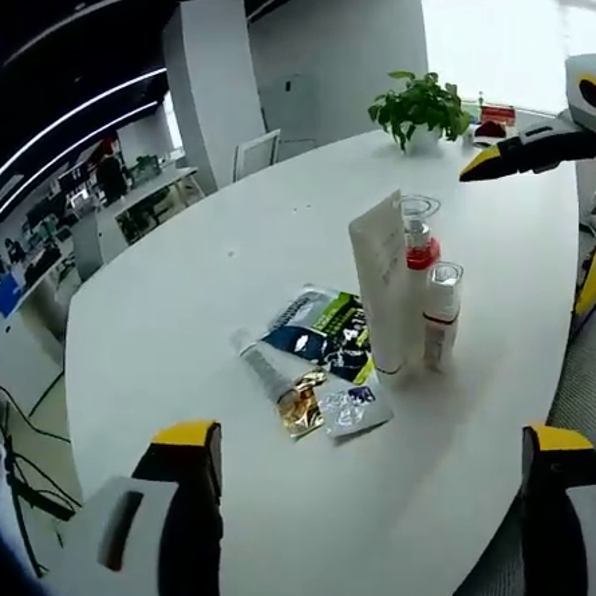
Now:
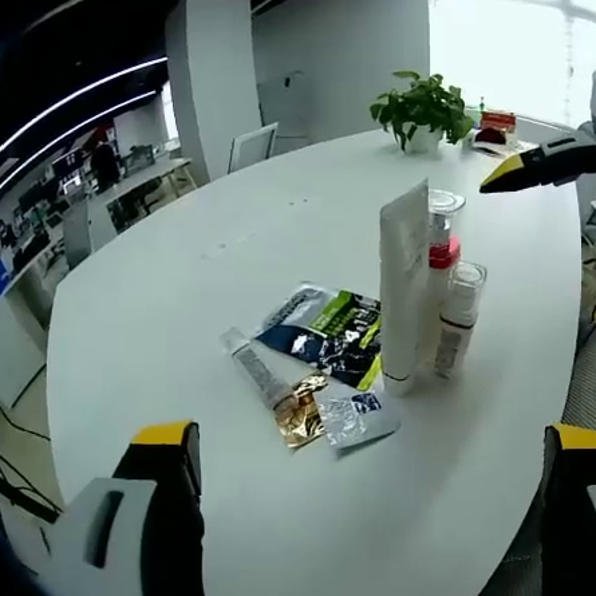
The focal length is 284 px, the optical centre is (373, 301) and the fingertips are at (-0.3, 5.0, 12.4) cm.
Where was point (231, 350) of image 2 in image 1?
[238, 351]
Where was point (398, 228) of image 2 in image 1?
[370, 238]
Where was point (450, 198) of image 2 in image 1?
[425, 204]
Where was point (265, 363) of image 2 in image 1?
[270, 362]
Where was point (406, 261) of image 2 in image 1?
[381, 267]
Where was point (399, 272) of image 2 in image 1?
[376, 277]
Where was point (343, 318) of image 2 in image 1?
[342, 317]
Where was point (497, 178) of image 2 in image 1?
[474, 167]
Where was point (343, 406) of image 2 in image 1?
[340, 399]
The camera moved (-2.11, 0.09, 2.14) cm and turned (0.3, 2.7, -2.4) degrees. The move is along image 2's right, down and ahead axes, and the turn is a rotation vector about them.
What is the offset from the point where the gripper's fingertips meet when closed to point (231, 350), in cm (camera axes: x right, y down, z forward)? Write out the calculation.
Same point in image 1: (238, 351)
Lens distortion: too large to triangulate
Estimated depth ≈ 26.9 cm
Right of the camera ≈ -15.0 cm
Down from the camera ≈ 5.1 cm
From the fingertips = (right, down, depth) - fingertips = (-15.0, 5.1, 26.9) - (-0.3, 5.0, 12.4) = (-14.7, 0.1, 14.5) cm
Between the fingers? no
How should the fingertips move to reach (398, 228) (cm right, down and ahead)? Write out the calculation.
Same point in image 1: (370, 238)
Lens distortion: small
With the camera's turn undone = (370, 238) rotated by (-0.3, -2.7, 2.4) degrees = (359, 239)
Shift in x = 359 - 398 = -39 px
Pixels from centre = 359 - 373 = -14 px
Depth = (focal length × move right - pixels from centre × move ahead) / shift = (284 × (-2.11) - (-14) × 2.14) / (-39) = (-599.24 - (-29.96)) / (-39) = -569.28 / (-39) = 14.6 cm
Right of the camera = (x - centre x) × depth / focal length = (398 - 373) × 14.6 / 284 = 1.3 cm
Down from the camera = (y - centre y) × depth / focal length = (228 - 301) × 14.6 / 284 = -3.8 cm
From the fingertips = (right, down, depth) - fingertips = (1.3, -3.8, 14.6) - (-0.3, 5.0, 12.4) = (1.6, -8.8, 2.2) cm
Between the fingers? no
